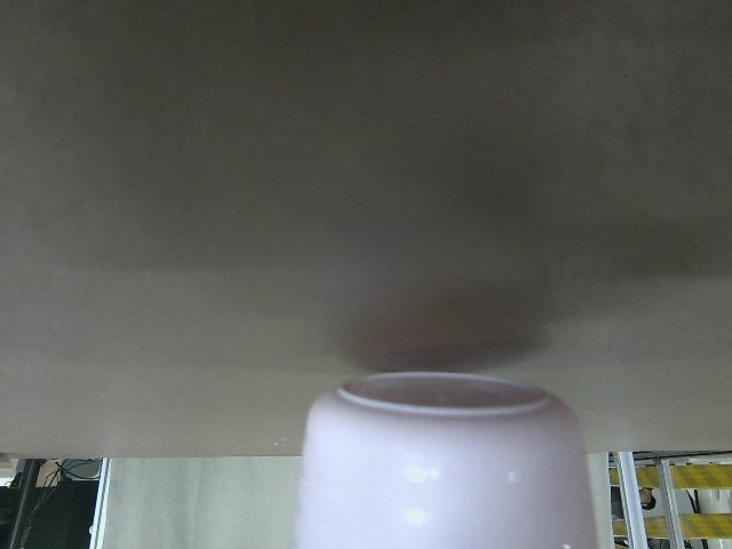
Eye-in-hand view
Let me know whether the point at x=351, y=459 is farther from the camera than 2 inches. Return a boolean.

True

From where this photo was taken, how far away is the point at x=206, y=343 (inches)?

Around 4.1 inches

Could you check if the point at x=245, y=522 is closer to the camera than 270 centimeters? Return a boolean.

True

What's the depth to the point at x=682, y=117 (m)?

Around 0.041 meters

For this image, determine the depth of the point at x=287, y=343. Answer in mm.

Around 105 millimeters

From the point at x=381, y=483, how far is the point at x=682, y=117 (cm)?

Around 7.4 centimeters

